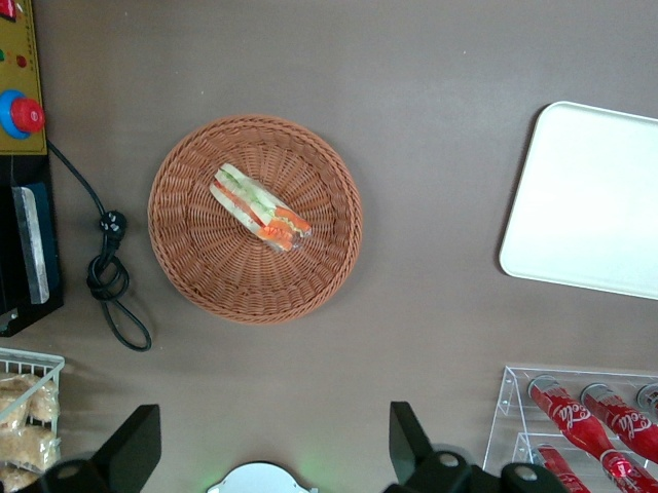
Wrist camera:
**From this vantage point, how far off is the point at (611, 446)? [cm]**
51.3 cm, roughly.

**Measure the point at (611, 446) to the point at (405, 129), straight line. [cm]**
Roughly 49.7 cm in a straight line.

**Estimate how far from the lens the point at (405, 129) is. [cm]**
Roughly 55.9 cm from the viewpoint.

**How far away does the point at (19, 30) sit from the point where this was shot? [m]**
The point at (19, 30) sits about 0.487 m away.

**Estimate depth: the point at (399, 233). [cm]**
Depth: 59.5 cm.

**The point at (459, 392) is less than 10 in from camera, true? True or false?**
false

